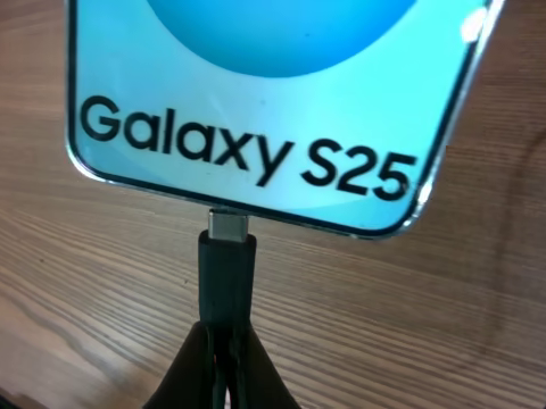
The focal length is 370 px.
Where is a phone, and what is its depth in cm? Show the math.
Pixel: (262, 107)
Edges: (67, 118), (455, 118)
Size in pixels = 455 - 67 = 388 px
Real size ≈ 6.7 cm
Depth = focal length × real size / size in pixels = 370 × 6.7 / 388 = 6.4 cm
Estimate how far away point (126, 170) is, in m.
0.071
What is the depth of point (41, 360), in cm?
42.8
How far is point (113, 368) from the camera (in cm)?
37.9
